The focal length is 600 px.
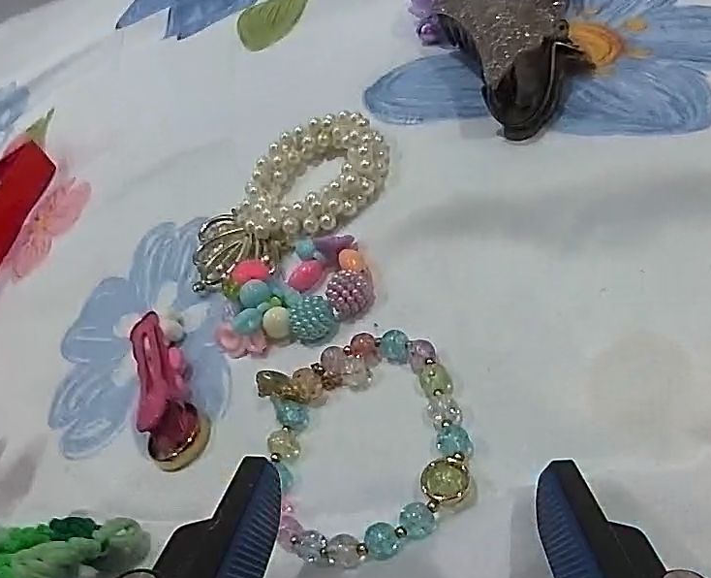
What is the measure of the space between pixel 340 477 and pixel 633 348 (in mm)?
81

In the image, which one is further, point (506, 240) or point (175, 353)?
point (175, 353)

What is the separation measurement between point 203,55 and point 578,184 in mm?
265

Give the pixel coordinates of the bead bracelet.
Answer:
[382, 447]

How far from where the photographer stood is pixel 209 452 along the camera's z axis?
172 mm

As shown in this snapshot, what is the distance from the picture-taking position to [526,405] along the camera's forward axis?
0.457 ft

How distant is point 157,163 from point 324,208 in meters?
0.131

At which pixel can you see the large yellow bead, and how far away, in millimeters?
(447, 481), 134 millimeters

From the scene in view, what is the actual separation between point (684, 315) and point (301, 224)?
0.433ft

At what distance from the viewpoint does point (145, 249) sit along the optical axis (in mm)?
253

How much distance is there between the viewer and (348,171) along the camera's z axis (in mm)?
214

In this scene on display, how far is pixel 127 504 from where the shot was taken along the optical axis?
0.564 feet

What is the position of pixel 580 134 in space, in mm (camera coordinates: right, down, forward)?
(75, -53, 186)

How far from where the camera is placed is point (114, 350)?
0.729 ft

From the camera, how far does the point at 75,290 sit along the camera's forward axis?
0.260 m

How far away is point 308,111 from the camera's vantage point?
10.36 inches

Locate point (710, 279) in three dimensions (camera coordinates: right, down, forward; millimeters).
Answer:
(93, -3, 138)

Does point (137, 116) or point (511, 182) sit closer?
point (511, 182)

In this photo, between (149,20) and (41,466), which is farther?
(149,20)
